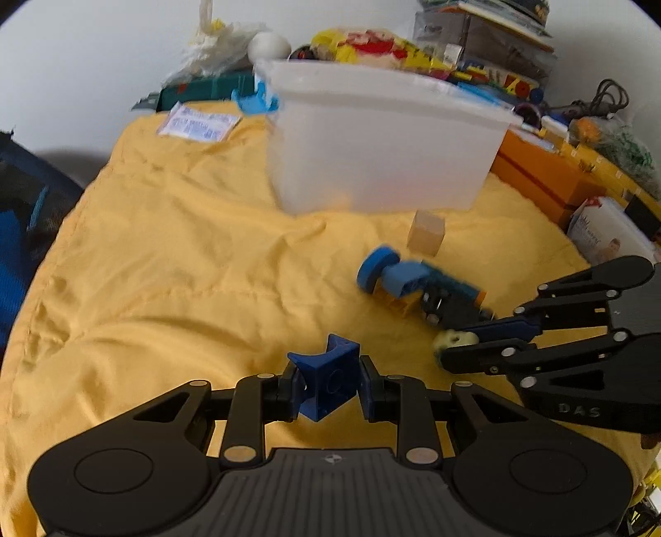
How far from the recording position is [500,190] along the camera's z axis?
41.0 cm

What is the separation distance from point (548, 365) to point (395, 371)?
3.89 inches

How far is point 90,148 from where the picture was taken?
59.4cm

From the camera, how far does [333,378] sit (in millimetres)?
139

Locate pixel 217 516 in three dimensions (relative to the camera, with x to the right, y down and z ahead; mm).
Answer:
(-20, 39, 41)

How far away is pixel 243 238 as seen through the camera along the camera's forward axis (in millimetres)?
257

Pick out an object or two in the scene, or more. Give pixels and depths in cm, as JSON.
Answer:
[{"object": "yellow cloth", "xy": [174, 256], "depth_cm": 23.2}, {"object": "wooden cube", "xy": [426, 232], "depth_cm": 26.8}, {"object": "white bin", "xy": [384, 136], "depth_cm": 24.2}, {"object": "dark blue block", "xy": [326, 382], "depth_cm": 13.6}]

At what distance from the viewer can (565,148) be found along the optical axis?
0.404 meters

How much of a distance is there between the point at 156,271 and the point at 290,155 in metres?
0.146

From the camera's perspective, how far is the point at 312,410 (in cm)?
13.3

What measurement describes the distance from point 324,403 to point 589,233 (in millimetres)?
457

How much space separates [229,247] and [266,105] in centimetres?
12.9

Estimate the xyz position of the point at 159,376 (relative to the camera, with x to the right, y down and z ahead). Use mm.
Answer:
(-102, 50, 160)

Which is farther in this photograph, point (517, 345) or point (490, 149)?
point (490, 149)

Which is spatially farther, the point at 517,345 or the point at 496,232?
the point at 496,232

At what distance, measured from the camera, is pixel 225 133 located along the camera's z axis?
0.408 metres

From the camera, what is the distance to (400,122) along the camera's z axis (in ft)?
0.761

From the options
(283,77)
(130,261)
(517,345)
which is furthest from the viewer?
(130,261)
